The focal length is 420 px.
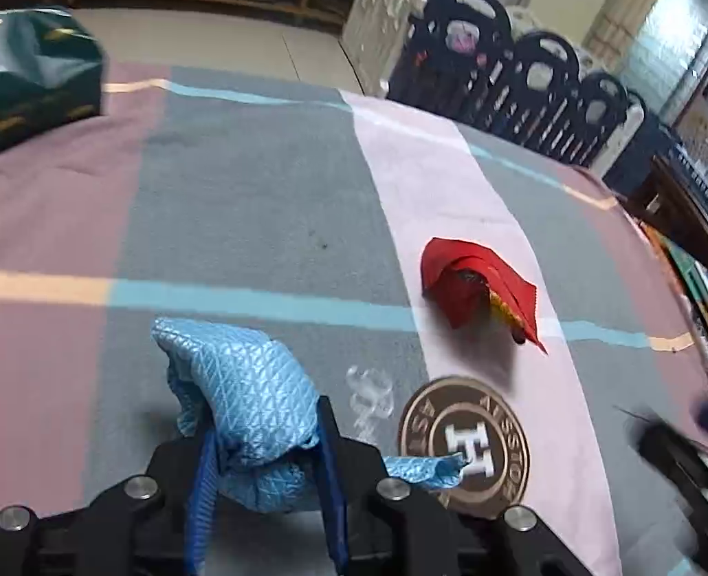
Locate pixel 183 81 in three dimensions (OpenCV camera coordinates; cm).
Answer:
(-13.1, -17.1, 29.5)

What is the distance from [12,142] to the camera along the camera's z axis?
0.180 m

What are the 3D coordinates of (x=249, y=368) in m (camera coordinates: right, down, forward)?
(-0.026, 0.020, 0.103)

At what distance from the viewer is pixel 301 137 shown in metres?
0.297

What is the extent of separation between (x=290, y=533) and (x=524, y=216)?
0.324 meters

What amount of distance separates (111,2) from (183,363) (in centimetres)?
230.3

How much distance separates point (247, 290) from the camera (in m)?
0.198

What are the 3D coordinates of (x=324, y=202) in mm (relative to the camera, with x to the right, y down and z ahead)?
(-18, -53, 260)

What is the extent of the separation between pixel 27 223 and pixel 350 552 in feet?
0.690

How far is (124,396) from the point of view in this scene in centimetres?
14.4

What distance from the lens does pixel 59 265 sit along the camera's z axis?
163mm

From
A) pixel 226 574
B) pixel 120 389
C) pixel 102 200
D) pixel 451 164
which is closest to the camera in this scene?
pixel 226 574

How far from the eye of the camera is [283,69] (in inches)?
59.35

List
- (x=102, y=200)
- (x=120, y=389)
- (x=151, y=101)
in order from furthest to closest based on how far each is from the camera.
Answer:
(x=151, y=101) → (x=102, y=200) → (x=120, y=389)

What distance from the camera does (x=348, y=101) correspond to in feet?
1.198

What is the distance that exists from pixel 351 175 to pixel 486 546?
0.844 feet

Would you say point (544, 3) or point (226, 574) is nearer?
point (226, 574)

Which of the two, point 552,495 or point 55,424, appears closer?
point 55,424

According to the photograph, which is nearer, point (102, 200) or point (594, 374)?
point (102, 200)

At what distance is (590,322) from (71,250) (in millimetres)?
359

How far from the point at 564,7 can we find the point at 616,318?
2.605 meters

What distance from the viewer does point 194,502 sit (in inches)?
2.64

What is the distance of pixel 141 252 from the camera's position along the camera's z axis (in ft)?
0.612
